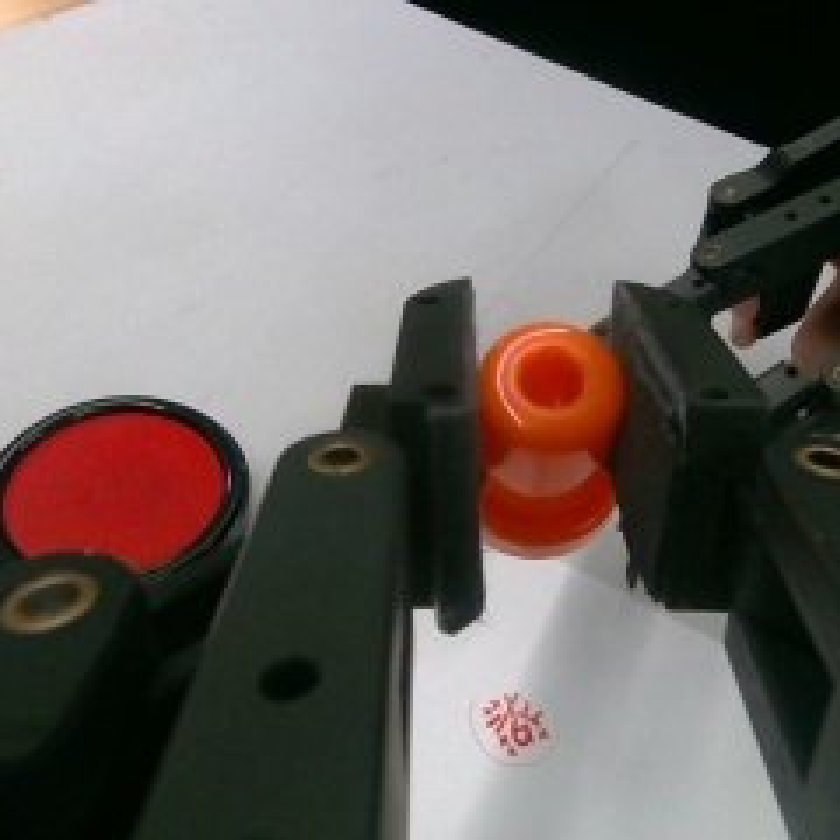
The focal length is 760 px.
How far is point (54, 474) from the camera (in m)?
0.206
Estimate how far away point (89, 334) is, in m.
0.257
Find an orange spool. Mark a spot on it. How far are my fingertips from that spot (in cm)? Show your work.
Where the fingertips would meet: pixel (523, 387), depth ≈ 10.8 cm
Orange spool: pixel (547, 372), depth ≈ 10.2 cm
Ahead = object depth − fingertip depth = 10.2 − 10.8 = -0.6 cm
Right of the fingertips ≈ 0.3 cm
Down from the fingertips ≈ -0.2 cm
Straight-line distance = √(ahead² + right² + down²) = √((-0.6)² + 0.3² + (-0.2)²) = 0.7 cm
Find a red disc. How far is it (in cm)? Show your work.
Location: (117, 491)
Edge pixels: (12, 474), (220, 500)
Span in the image = √((220 − 12)² + (500 − 474)²) = 210 px
Actual span ≈ 5.5 cm
Depth = focal length × actual span / span in the image = 760 × 5.5 / 210 = 19.9 cm
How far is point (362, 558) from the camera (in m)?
0.063
